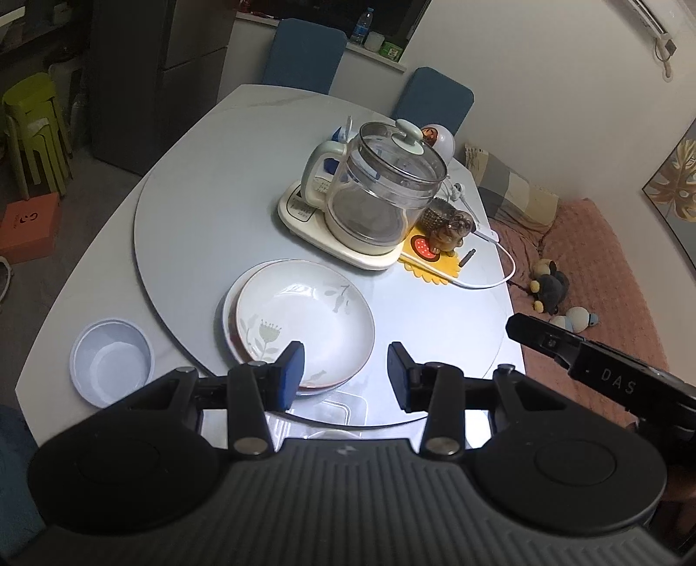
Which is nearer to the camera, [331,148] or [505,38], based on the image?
[331,148]

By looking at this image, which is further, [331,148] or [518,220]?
[518,220]

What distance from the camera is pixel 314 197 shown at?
1.746 feet

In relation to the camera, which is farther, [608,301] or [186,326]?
[608,301]

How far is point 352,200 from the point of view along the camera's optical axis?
48.9 cm

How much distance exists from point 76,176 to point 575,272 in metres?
2.801

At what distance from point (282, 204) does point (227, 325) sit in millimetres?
246

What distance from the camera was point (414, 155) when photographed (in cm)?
46.0

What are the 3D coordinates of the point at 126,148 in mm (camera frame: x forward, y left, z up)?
(1309, 1146, 631)

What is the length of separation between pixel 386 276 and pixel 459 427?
0.523m

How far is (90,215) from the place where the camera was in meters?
1.216

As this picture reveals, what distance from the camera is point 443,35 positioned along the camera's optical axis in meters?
1.283

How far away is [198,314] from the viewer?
0.414 metres

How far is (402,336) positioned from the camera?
1.697 feet

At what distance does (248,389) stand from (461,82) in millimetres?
1814

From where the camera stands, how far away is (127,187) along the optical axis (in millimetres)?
1401

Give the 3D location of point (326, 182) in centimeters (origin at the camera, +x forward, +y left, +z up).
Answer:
(54.7, 4.0, 15.2)
